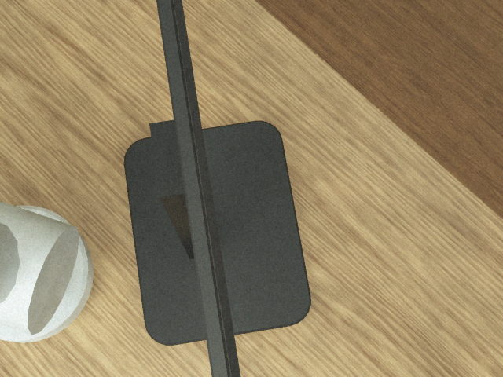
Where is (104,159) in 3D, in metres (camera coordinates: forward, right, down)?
(0.860, -0.157, -0.031)

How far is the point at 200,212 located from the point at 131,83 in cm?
53.3

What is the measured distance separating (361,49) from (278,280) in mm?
905

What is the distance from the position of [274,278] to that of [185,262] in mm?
92

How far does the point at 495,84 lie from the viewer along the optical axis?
63.03 inches

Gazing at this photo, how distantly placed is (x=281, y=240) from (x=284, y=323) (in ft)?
0.276

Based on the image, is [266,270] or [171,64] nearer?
[171,64]

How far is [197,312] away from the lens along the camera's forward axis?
810 mm

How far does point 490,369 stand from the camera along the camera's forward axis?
0.805 metres

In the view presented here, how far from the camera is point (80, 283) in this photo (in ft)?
2.600

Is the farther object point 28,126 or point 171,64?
point 28,126

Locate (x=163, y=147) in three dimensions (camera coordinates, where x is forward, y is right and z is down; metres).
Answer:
(0.571, -0.063, -0.029)

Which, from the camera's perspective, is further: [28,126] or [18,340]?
[28,126]

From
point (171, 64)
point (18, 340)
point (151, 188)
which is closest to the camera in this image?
point (171, 64)

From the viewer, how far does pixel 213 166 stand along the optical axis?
847mm

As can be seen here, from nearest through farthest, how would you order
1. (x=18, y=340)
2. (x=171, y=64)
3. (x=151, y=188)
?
1. (x=171, y=64)
2. (x=18, y=340)
3. (x=151, y=188)

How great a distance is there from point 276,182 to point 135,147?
154mm

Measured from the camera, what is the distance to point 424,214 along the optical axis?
84.4 cm

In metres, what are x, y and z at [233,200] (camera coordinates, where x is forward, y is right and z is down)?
(0.838, -0.019, 0.013)

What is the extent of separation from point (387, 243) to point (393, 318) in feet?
0.255

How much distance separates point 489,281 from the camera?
826 millimetres

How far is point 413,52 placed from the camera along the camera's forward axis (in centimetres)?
161.9

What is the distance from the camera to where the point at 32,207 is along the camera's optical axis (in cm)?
81.3
